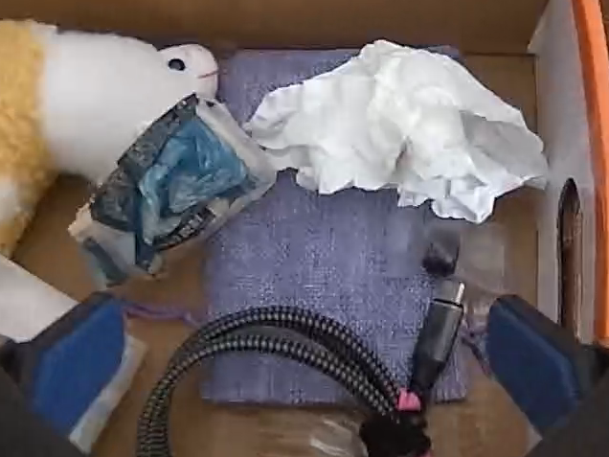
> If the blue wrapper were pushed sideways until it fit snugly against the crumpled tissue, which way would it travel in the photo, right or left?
right
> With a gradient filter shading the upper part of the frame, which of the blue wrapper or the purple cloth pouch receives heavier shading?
the blue wrapper
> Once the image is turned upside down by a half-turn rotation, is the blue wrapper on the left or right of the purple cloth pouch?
right
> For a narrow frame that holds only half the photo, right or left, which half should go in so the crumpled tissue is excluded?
left
